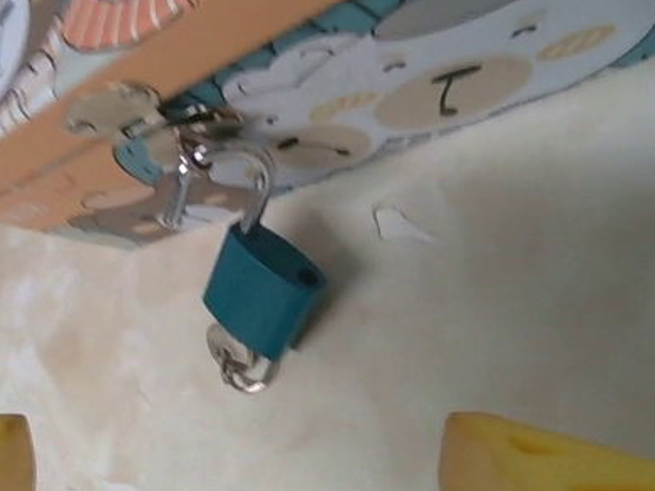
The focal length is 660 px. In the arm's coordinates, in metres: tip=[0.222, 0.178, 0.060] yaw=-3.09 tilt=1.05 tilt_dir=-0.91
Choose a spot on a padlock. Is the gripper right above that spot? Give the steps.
Padlock: at (265, 289)
Spot straight below the gripper: (425, 442)
Gap right in the image ≈ -0.024 m
Gap up in the image ≈ 0.031 m
Image right, in the arm's axes = (cos(yaw), sin(yaw)) = (cos(-3.09), sin(-3.09)) = (-0.999, -0.052)
Image up, in the arm's axes = (-sin(yaw), cos(yaw)) = (0.052, -0.999)
Move = gap right · image right + gap up · image up = -0.024 · (-0.999, -0.052) + 0.031 · (0.052, -0.999) = (0.026, -0.030) m
Target = tip + move = (0.222, 0.178) + (0.026, -0.030) = (0.248, 0.148) m
Length of the move = √(0.026² + (-0.030)²) = 0.040 m
Lined up (within 0.02 m)? 0.040 ≥ 0.02, so no
